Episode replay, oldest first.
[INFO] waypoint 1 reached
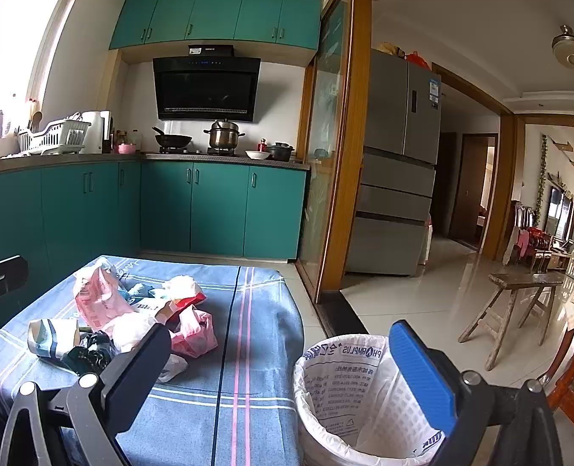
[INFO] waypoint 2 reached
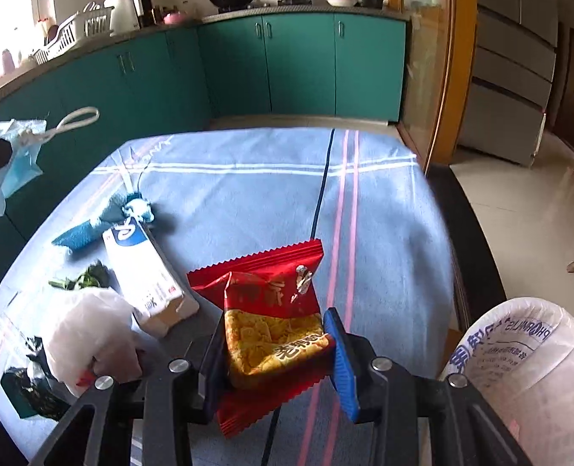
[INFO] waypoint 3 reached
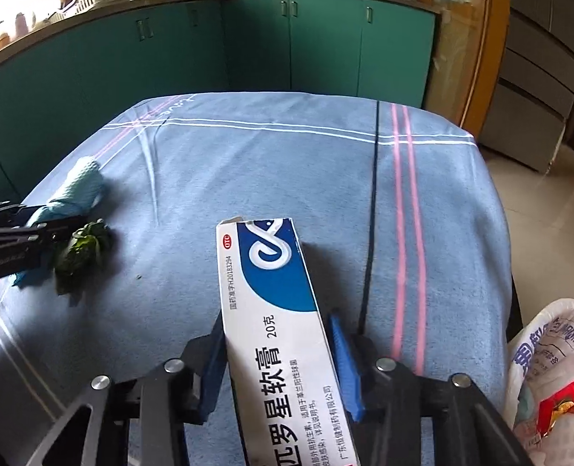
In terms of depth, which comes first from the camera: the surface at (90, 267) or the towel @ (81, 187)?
the surface at (90, 267)
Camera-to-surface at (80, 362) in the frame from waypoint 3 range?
0.1 m
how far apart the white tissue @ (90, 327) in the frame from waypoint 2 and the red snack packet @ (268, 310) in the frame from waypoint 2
0.1 m
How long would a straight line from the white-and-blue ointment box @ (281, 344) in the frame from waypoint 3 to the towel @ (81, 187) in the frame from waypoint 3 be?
0.2 m
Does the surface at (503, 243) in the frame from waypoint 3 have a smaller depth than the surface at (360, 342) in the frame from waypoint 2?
no
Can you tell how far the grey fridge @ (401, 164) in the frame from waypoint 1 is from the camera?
1.9 m
